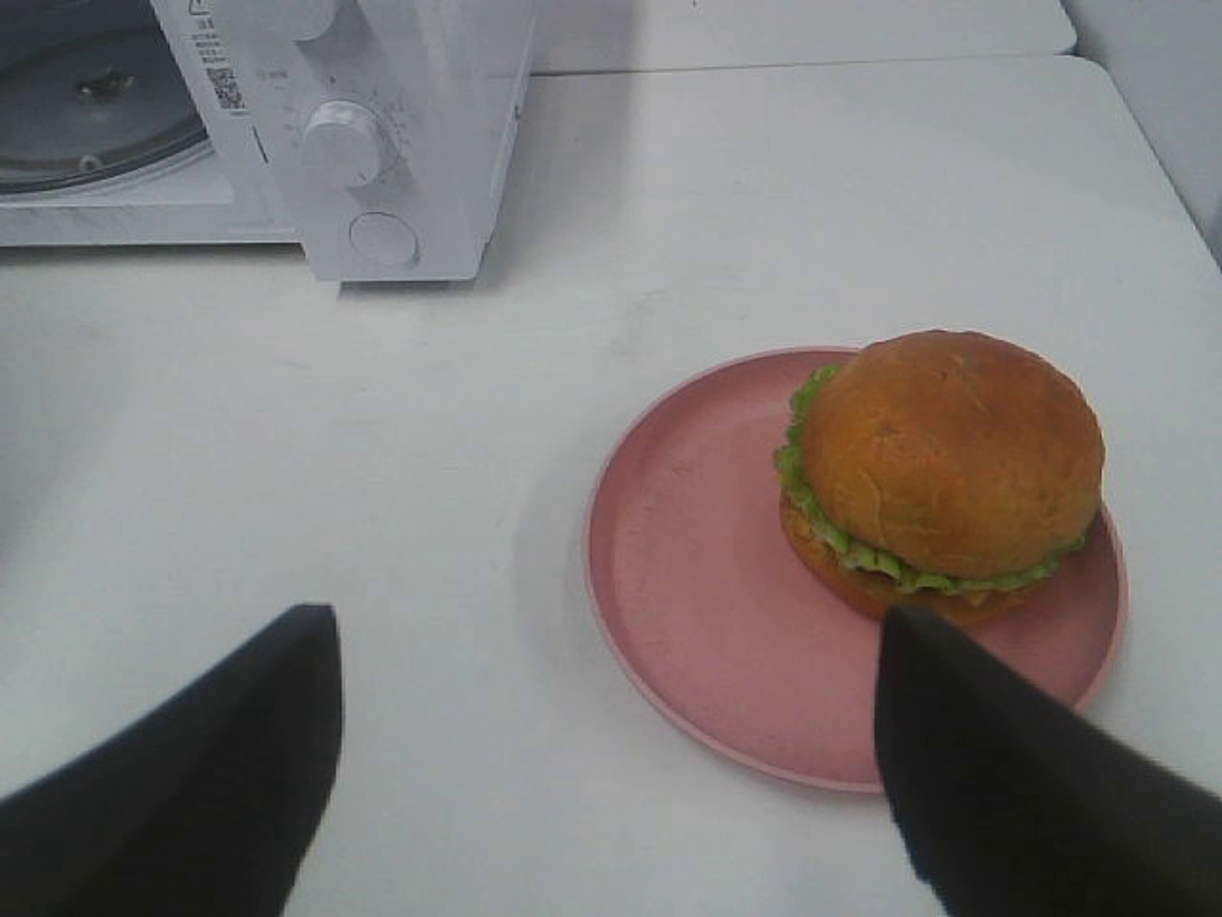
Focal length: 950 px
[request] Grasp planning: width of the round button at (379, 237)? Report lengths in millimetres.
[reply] Looks like 37 mm.
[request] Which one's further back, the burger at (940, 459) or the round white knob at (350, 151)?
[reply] I think the round white knob.
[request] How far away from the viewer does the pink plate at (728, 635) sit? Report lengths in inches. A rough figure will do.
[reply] I'd say 15 in.
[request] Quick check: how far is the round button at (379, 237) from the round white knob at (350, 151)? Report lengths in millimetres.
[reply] Somewhere around 65 mm.
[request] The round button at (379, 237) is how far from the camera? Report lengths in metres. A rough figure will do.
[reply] Around 0.51 m.
